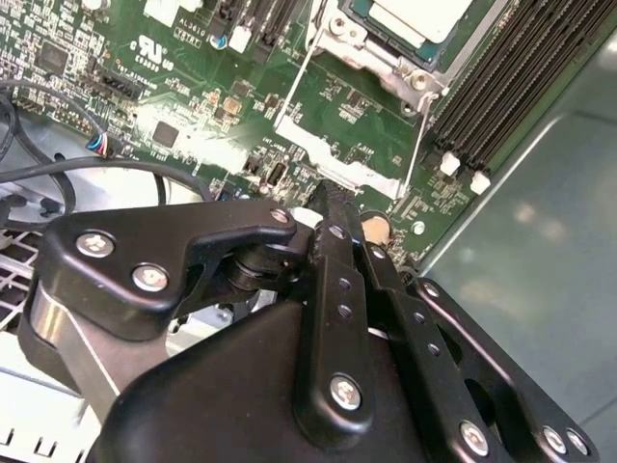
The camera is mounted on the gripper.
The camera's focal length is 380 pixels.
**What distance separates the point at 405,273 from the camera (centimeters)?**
Looks like 22.7 centimeters.

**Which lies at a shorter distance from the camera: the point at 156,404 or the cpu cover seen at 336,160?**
The point at 156,404, by the look of it.

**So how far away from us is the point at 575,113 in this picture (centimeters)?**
Looks like 18.0 centimeters.

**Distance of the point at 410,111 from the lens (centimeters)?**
Roughly 19.4 centimeters from the viewpoint.

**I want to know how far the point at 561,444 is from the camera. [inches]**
3.2 inches from the camera.

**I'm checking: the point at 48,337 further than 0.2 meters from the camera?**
no

